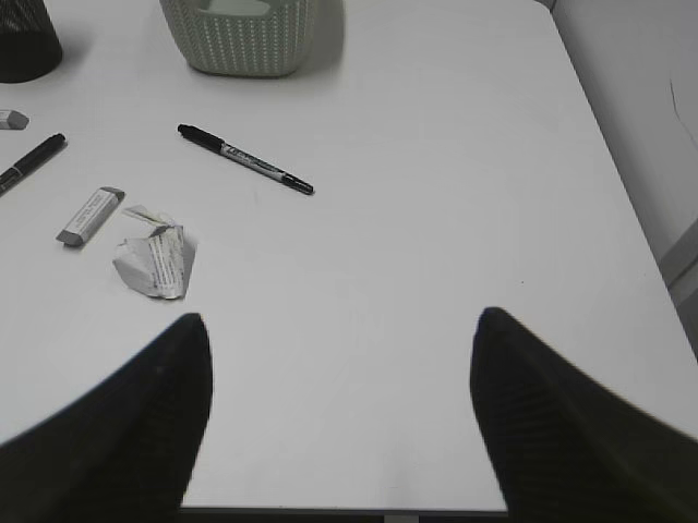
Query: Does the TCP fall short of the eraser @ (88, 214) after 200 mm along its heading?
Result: yes
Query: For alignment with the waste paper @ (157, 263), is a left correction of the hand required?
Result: yes
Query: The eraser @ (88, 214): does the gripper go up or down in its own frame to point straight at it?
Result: down
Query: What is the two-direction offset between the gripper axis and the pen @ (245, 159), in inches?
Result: left: 3.1 in; down: 2.1 in
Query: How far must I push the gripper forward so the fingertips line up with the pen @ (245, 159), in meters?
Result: 0.350 m
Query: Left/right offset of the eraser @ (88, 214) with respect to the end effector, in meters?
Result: left: 0.190 m
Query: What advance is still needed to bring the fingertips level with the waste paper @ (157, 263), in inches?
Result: 9.6 in
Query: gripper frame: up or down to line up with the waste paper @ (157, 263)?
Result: down
